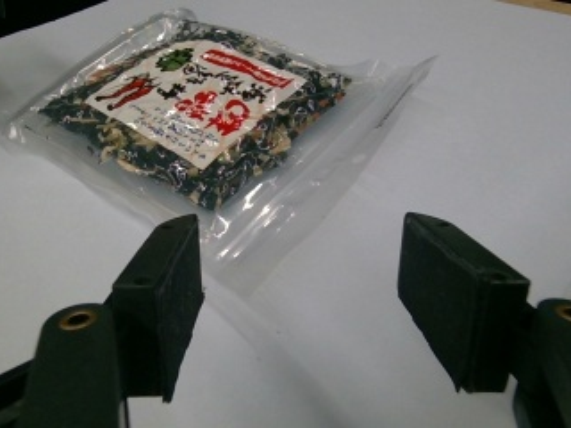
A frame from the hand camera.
Query: Let me know how far beyond point (191, 248) point (131, 95) sits along the viewing direction. Measure in centimetres.
Result: 16.8 cm
Query: Is the packet at (197, 111) less than 10 cm from the camera?
Result: No
Query: What's the camera depth reading for point (491, 81)? Measure in centimetres.
Result: 27.2 cm
Query: Say the depth of point (52, 90). Measure in centimetres.
Result: 27.9 cm
